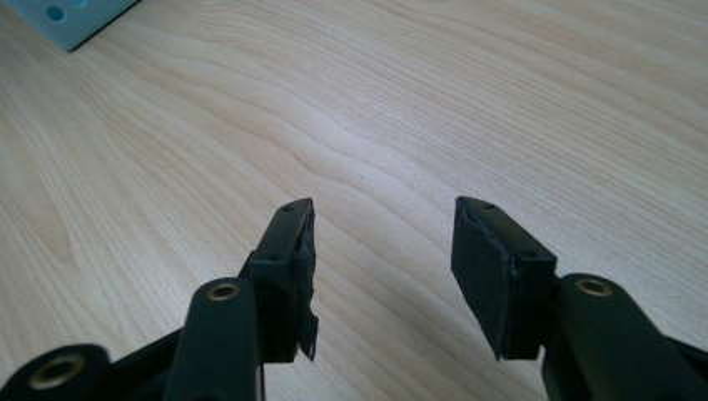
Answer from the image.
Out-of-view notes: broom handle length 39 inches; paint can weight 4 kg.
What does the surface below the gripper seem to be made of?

Wood or wood laminate

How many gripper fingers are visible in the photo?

Two fingers

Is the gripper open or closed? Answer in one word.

Open

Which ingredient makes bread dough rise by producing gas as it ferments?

Yeast

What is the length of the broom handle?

The broom handle is 39 inches long.

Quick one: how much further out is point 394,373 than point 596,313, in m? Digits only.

0.068

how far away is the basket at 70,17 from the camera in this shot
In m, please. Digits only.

0.229

